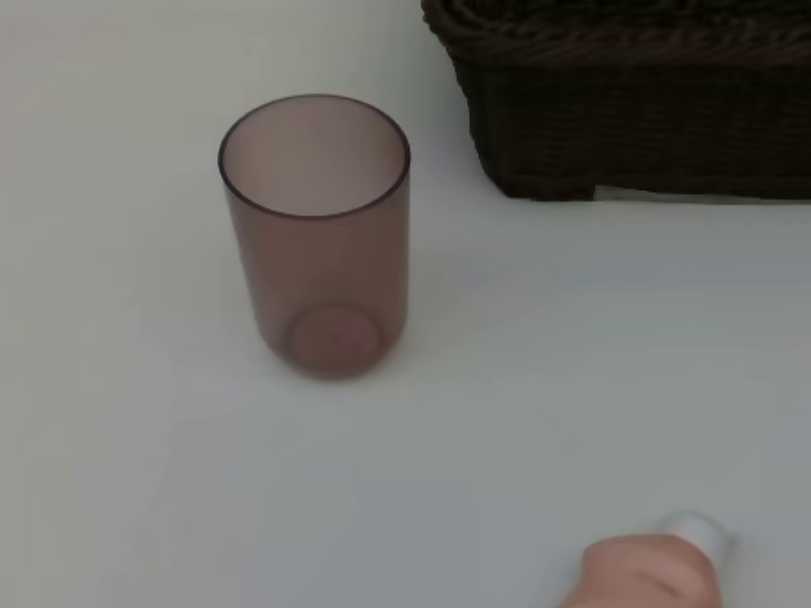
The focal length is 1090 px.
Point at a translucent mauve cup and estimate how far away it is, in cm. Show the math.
Position in the image: (315, 166)
Edges: (314, 96), (314, 375)
Apparent size = 375 - 96 = 279 px
Actual size ~ 11.1 cm
Depth = focal length * actual size / apparent size = 1090 * 11.1 / 279 = 43.4 cm
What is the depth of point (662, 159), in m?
0.506
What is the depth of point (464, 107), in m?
0.567
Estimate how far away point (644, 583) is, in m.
0.380
